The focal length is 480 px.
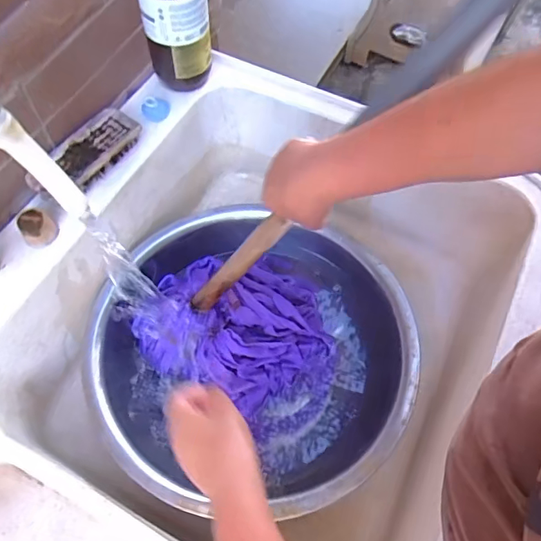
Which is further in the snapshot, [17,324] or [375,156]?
[17,324]

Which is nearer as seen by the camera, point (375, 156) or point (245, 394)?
point (375, 156)

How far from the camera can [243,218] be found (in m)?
0.703

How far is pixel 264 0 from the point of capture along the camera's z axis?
5.949 feet

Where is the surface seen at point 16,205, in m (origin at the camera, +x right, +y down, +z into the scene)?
(-0.299, -0.076, 0.564)

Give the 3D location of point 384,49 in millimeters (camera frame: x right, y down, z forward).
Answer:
(401, -774, 1678)

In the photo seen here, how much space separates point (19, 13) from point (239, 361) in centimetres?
45.5

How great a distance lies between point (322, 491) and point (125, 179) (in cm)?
44.0

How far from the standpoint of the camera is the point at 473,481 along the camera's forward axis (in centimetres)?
33.5

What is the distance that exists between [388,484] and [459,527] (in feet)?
1.017

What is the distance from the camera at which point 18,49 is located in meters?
0.484

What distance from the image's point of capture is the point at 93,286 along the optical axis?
0.625 metres

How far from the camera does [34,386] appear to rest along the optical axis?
1.966 ft

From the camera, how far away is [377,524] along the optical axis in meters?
0.612

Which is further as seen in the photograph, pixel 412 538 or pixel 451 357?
pixel 451 357

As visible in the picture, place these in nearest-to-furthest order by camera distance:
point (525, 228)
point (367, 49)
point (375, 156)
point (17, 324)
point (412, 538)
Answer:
point (375, 156), point (17, 324), point (412, 538), point (525, 228), point (367, 49)

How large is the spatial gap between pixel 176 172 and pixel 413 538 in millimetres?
587

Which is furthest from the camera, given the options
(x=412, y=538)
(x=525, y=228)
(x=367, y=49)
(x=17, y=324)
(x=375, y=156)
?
(x=367, y=49)

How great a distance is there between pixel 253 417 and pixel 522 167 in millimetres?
466

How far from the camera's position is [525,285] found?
1.774 feet

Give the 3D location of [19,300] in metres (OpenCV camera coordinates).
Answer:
(-0.280, 0.033, 0.534)

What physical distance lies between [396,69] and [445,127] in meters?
1.629

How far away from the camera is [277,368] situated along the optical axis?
2.148 ft
